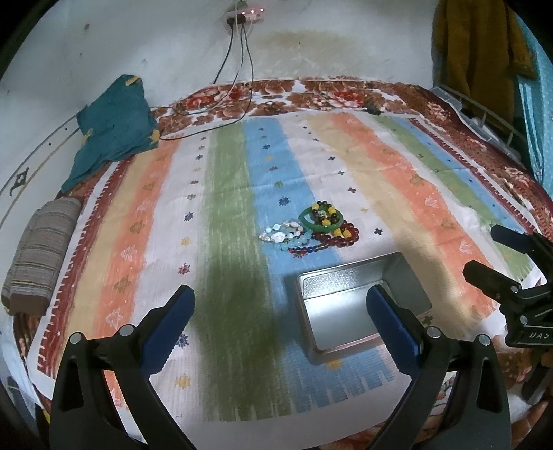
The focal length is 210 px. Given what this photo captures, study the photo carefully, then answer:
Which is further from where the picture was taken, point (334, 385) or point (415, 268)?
point (415, 268)

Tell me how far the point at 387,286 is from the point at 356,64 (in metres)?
1.124

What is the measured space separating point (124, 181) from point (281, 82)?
79.4 cm

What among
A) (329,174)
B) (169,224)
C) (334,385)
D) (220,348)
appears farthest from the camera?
(329,174)

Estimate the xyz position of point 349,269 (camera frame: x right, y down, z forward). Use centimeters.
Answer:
(8.3, 4.9, 24.2)

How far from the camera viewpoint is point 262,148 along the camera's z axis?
1.787 ft

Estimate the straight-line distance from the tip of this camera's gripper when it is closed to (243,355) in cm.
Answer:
15.4

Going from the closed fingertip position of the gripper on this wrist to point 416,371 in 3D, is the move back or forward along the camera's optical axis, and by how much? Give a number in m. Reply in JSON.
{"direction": "back", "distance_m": 0.080}

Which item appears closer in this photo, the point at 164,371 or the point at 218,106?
the point at 164,371

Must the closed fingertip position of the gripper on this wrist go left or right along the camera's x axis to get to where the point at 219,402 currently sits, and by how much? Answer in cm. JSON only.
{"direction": "left", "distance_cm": 6.9}

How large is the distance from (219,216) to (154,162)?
0.365 metres

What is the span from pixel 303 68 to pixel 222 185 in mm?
830

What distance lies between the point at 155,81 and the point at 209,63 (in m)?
0.291

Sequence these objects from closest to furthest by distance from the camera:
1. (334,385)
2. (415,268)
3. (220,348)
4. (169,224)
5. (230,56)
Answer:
(334,385)
(220,348)
(415,268)
(169,224)
(230,56)

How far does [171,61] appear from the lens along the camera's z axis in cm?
67.1

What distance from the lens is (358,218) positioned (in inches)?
14.33

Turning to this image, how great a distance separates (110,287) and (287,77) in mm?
1079

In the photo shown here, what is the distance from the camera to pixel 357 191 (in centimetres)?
41.1

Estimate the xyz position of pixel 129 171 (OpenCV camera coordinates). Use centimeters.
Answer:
(-47.9, -18.1, 53.3)

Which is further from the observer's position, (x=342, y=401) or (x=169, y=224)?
(x=169, y=224)

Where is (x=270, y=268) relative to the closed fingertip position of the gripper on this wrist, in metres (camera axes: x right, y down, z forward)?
(-0.014, 0.024, 0.177)

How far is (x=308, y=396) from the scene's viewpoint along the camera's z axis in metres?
0.180

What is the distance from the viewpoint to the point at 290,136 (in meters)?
0.583

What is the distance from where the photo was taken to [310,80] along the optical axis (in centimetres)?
84.4

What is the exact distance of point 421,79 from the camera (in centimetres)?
85.5

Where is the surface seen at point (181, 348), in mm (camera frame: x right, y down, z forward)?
(-128, 156, 222)

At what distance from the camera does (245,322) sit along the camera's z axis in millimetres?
250
